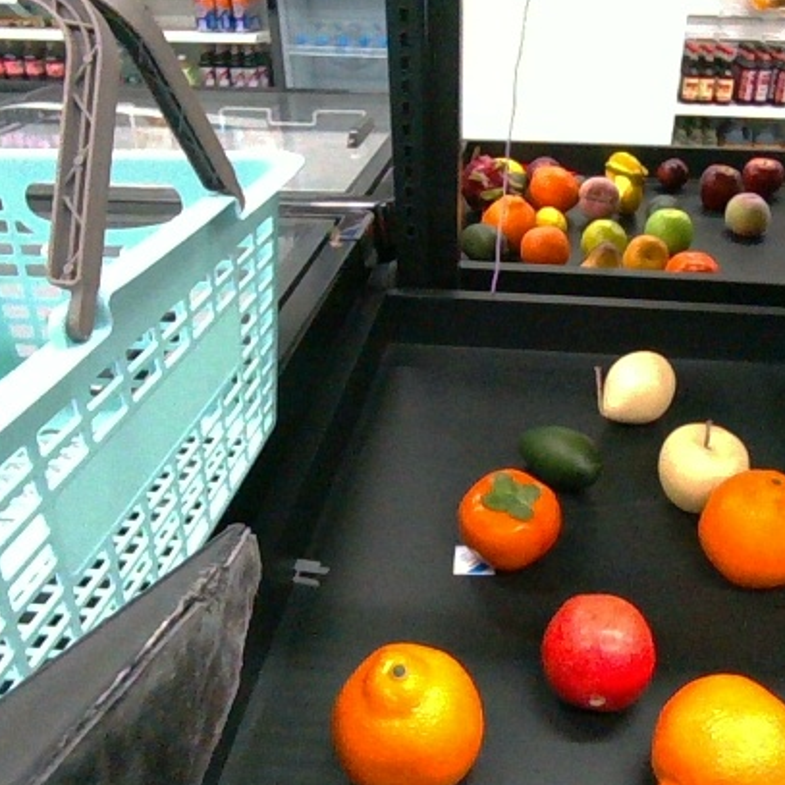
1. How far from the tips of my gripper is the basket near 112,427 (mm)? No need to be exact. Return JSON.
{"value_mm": 297}
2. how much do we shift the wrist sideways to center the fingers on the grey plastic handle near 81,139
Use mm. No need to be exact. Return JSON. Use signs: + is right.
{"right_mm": -159}
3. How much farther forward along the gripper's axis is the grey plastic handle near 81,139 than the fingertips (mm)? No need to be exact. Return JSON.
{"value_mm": 211}
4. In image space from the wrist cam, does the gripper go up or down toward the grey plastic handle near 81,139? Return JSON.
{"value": "up"}
